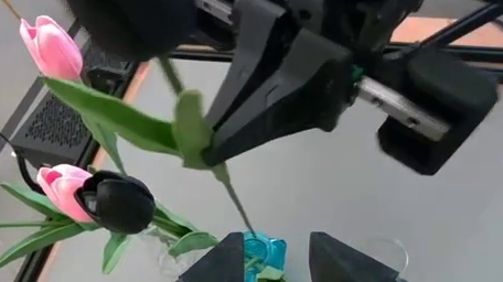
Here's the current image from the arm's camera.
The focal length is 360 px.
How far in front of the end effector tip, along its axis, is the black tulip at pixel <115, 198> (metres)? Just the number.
0.080
